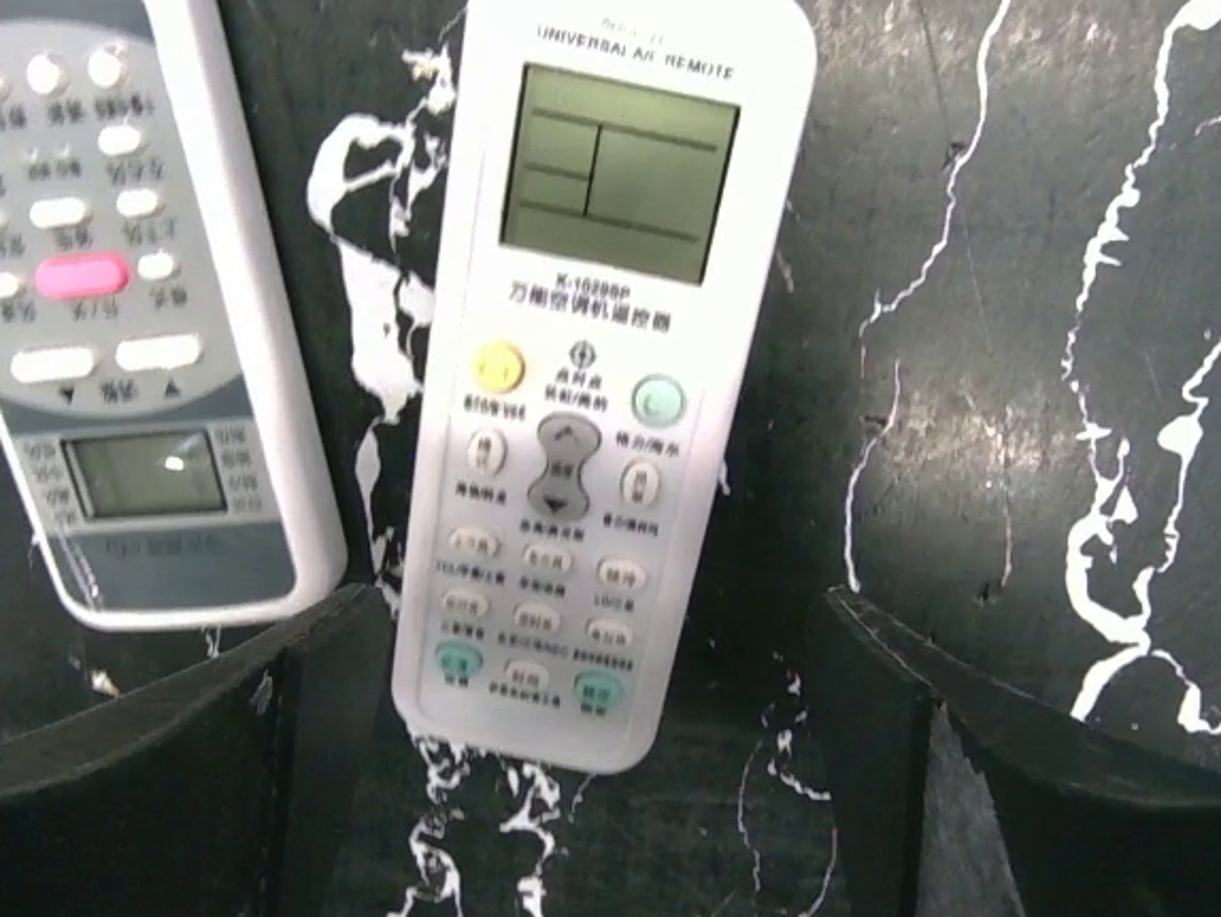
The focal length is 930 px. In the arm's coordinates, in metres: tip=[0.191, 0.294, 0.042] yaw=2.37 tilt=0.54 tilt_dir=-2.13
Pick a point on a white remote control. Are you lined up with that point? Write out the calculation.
White remote control: at (52, 88)
Spot straight below the gripper: (597, 593)
Gap right in the picture ≈ -0.081 m
Gap up in the picture ≈ 0.079 m
Picture right, in the arm's axes = (cos(yaw), sin(yaw)) = (cos(2.37), sin(2.37)) = (-0.717, 0.697)
Picture up, in the arm's axes = (-sin(yaw), cos(yaw)) = (-0.697, -0.717)
Move = gap right * picture right + gap up * picture up = -0.081 * (-0.717, 0.697) + 0.079 * (-0.697, -0.717) = (0.003, -0.113) m
Target = tip + move = (0.191, 0.294) + (0.003, -0.113) = (0.194, 0.181) m
Length of the move = sqrt(0.003^2 + (-0.113)^2) = 0.113 m
Lined up (within 0.02 m)? 0.113 >= 0.02, so no
